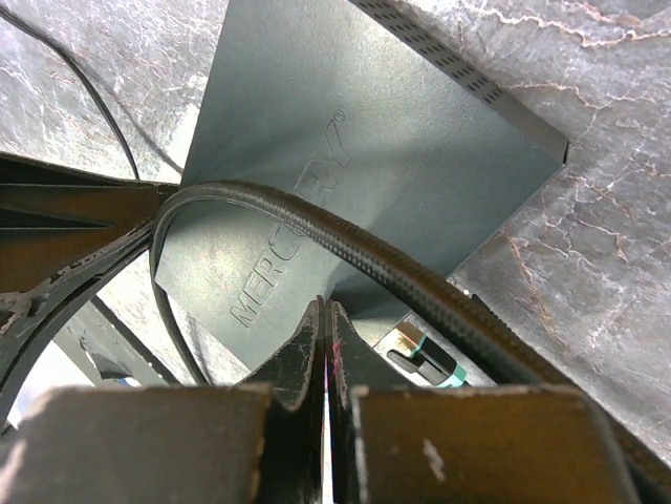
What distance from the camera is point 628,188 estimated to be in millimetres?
111

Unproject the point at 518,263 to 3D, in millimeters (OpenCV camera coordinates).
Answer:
(61, 3, 135)

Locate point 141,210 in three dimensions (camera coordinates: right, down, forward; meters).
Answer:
(-0.086, -0.019, 0.183)

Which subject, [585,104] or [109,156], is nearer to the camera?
[585,104]

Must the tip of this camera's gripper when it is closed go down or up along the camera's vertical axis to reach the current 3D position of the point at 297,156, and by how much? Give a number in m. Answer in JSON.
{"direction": "up", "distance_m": 0.051}

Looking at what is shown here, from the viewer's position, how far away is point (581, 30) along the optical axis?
0.101m

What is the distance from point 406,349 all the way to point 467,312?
0.083 m

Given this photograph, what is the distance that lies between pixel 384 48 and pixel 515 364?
79 millimetres

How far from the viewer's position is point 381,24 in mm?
100

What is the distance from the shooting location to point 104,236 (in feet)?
0.554

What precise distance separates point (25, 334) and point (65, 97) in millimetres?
139

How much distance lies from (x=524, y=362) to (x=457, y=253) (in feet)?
0.176

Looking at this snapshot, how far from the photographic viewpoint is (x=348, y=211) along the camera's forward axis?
12.8 cm

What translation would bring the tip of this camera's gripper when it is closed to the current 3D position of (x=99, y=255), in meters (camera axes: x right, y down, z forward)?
(-0.092, -0.020, 0.014)

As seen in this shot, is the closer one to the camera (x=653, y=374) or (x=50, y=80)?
(x=653, y=374)

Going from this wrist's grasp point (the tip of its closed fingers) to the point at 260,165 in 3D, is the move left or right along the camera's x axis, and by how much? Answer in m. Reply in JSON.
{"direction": "left", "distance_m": 0.022}

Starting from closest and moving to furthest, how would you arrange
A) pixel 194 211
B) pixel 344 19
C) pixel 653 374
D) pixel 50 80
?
pixel 344 19
pixel 653 374
pixel 194 211
pixel 50 80

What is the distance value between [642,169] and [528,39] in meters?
0.046

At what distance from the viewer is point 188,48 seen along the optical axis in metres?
0.163

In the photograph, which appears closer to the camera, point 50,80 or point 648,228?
point 648,228

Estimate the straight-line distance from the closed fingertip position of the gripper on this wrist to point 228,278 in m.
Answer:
0.046

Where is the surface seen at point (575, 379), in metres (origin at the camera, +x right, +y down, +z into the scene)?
(0.085, 0.045, 0.144)

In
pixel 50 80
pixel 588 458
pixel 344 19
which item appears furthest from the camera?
pixel 50 80

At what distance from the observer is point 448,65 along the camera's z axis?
0.338ft

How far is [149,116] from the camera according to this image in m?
0.192

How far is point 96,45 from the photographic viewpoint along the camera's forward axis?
188 mm

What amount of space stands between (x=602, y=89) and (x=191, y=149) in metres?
0.129
